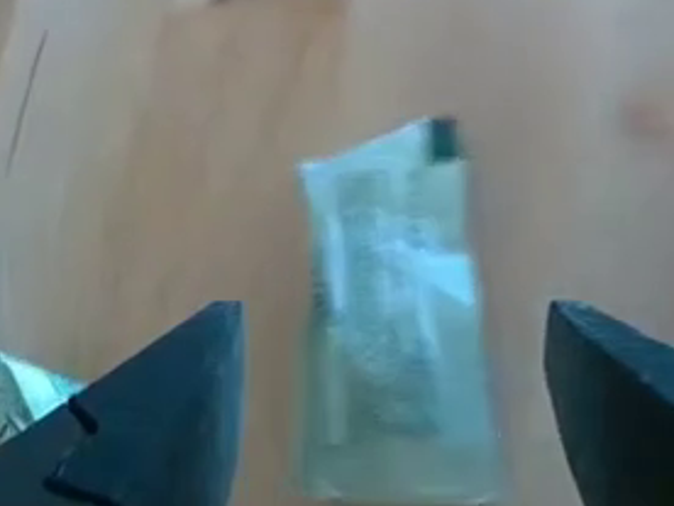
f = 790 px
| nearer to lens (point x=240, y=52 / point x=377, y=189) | Point x=377, y=189. |
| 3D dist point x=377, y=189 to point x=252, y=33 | 52 millimeters. |
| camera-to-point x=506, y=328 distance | 126 millimeters. |
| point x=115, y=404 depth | 75 millimeters. |
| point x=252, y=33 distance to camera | 162 millimeters. |
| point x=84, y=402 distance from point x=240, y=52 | 103 millimeters. |
